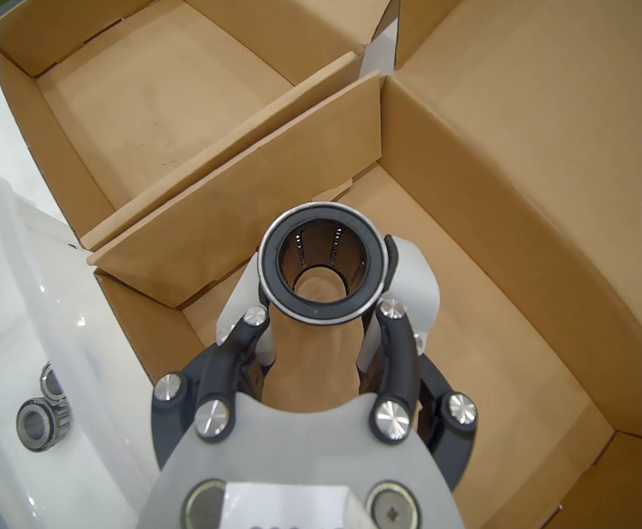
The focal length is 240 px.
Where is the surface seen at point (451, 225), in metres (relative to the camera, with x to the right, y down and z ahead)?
(0.099, -0.020, 0.167)

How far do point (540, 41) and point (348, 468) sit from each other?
0.632ft

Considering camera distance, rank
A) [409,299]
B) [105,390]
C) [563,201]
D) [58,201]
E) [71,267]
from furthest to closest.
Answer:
1. [71,267]
2. [105,390]
3. [58,201]
4. [563,201]
5. [409,299]

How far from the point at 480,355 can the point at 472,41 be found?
7.61 inches

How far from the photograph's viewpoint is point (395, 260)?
0.10 metres

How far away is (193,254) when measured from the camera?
0.488 feet

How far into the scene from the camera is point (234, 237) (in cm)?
15.9

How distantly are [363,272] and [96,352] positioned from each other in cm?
21.3

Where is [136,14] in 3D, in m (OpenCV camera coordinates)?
(-0.212, -0.290, 0.260)

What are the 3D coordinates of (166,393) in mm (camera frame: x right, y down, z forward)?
(-43, 41, 69)

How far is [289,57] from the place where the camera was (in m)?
0.20

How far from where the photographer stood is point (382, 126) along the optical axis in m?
0.17

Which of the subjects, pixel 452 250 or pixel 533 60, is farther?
pixel 452 250

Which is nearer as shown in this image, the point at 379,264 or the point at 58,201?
the point at 379,264

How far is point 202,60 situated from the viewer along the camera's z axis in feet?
0.78

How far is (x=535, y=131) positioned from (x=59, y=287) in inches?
13.45

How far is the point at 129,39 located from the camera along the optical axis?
249mm

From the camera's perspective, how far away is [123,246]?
0.12 m

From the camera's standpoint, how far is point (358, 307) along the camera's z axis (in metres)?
0.09

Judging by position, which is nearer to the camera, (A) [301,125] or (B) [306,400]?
(A) [301,125]

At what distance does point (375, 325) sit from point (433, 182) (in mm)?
119

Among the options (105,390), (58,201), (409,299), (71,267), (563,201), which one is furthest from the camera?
(71,267)

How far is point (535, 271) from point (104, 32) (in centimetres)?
48.4
